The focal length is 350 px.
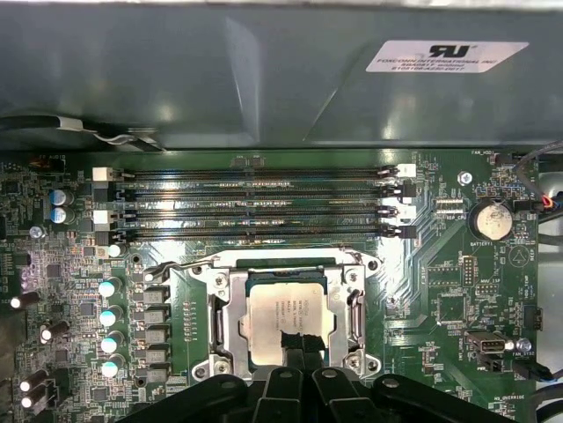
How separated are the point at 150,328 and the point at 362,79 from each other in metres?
0.159

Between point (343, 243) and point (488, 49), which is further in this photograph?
point (343, 243)

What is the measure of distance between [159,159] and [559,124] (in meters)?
0.186

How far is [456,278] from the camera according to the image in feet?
0.643

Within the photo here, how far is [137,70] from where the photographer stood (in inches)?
3.56

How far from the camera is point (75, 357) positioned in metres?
0.186

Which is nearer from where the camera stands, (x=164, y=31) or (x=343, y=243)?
(x=164, y=31)

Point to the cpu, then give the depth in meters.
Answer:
[280, 310], 0.183 meters

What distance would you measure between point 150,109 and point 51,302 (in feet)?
0.420

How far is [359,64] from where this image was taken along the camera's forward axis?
8.3cm

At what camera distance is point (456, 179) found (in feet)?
0.636

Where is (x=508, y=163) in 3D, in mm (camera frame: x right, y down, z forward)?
(129, -30, 195)

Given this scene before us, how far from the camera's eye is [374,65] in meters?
0.083

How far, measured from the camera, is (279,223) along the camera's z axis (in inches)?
7.39

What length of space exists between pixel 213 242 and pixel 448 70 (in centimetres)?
13.7

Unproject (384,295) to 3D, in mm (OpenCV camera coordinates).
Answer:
(58, 44, 194)

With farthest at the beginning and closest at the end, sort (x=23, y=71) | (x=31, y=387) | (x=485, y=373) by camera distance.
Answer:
(x=485, y=373)
(x=31, y=387)
(x=23, y=71)

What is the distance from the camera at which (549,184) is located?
213mm
